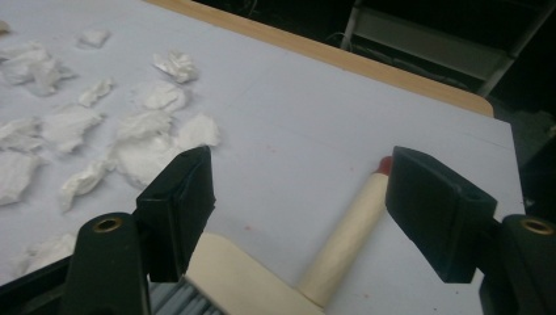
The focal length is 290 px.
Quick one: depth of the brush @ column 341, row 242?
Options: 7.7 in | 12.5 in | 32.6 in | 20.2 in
7.7 in
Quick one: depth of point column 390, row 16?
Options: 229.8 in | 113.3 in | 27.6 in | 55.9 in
55.9 in
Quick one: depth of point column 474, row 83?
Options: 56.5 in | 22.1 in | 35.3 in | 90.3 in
56.5 in
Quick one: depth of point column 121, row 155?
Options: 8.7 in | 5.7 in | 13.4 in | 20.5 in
8.7 in
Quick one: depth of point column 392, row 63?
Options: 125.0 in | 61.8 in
61.8 in
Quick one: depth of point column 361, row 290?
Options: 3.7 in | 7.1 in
7.1 in
